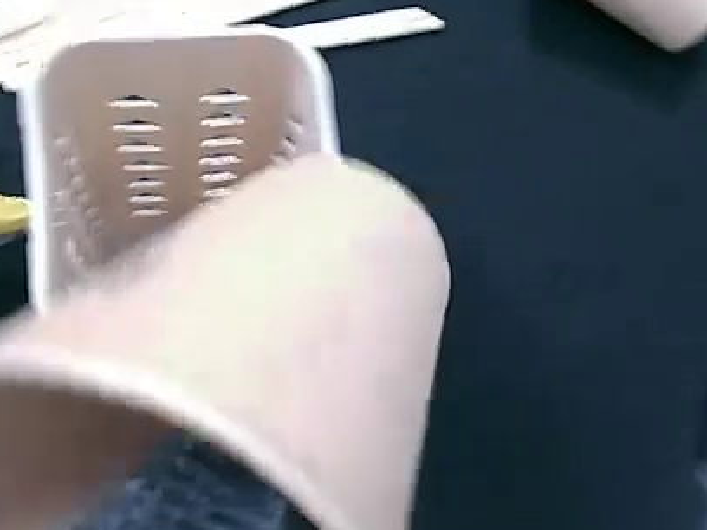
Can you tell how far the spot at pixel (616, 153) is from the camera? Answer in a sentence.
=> Its depth is about 381 mm.
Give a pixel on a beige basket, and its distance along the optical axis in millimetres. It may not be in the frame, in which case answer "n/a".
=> (174, 113), 246 mm
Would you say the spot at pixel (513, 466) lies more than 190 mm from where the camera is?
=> yep
